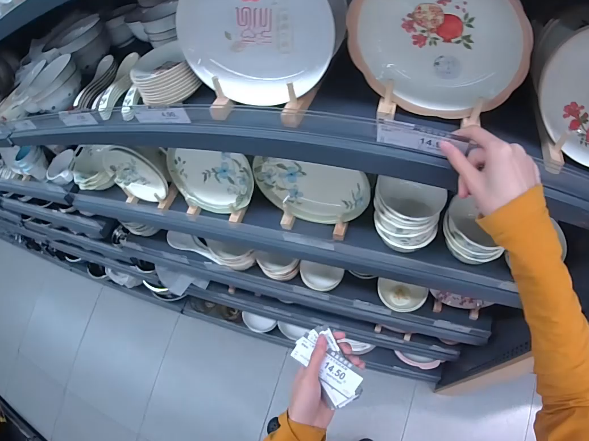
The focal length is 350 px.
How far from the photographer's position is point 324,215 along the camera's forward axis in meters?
0.664

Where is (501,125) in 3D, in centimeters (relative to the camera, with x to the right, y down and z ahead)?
(28.8, -14.6, 42.3)

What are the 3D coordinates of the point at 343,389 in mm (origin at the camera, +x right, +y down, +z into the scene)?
(58, 207, 390)

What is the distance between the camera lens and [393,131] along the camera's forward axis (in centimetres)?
36.2

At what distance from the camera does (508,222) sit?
278 mm

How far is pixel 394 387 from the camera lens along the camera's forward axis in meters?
1.339

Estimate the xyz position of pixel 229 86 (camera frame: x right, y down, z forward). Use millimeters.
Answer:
(-92, -186, 453)

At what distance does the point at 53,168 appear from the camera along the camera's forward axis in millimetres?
860

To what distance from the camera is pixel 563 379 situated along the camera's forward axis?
9.92 inches

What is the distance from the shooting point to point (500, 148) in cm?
27.9

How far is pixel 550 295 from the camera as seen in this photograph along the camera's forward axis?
0.843 feet

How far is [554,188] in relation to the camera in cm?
33.4
